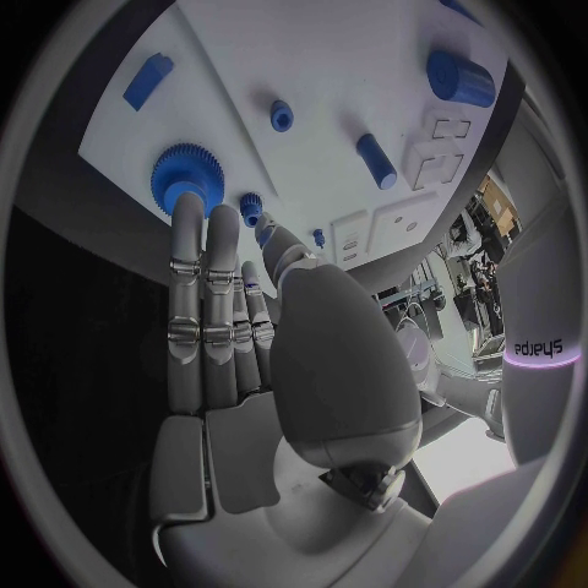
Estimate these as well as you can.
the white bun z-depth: not in this picture
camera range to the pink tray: no pink tray in this image
estimated depth of the large blue gear: 9.2 cm
